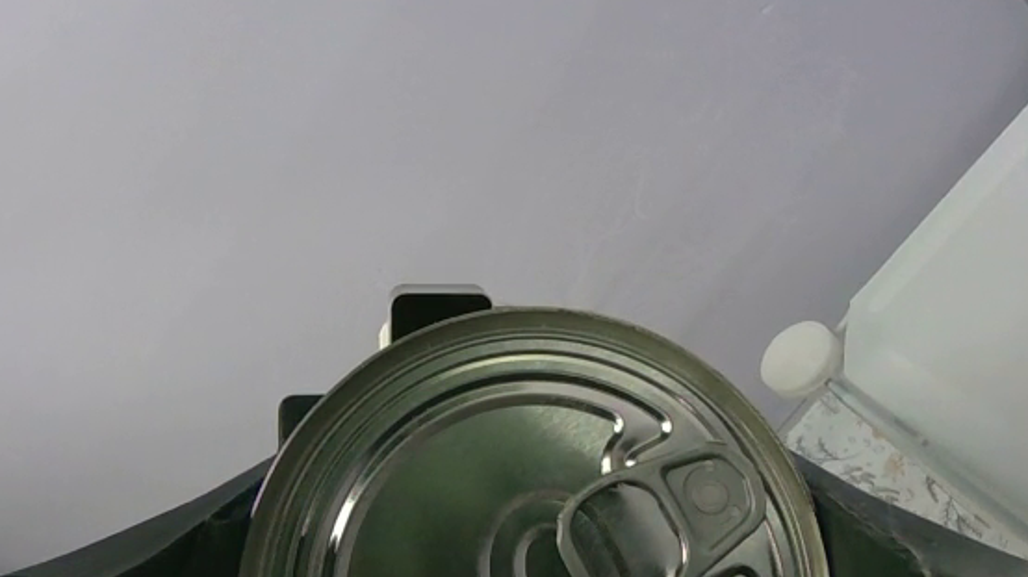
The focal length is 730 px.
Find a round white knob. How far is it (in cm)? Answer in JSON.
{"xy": [804, 357], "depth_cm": 31.2}
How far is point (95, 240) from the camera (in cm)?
57.1
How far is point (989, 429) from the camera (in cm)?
23.6
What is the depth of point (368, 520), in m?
0.10
